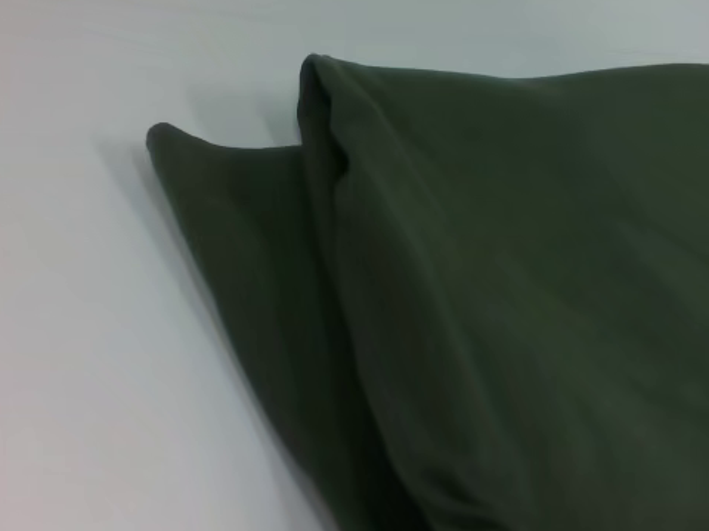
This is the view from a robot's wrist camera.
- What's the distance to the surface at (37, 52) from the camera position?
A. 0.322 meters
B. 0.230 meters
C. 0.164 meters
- A.
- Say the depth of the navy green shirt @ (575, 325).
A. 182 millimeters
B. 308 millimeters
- B.
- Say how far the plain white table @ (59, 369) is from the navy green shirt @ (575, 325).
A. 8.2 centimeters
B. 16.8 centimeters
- B.
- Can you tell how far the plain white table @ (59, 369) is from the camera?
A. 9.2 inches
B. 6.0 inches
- A.
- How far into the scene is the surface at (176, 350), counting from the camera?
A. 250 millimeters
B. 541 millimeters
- A.
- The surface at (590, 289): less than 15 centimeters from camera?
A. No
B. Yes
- A.
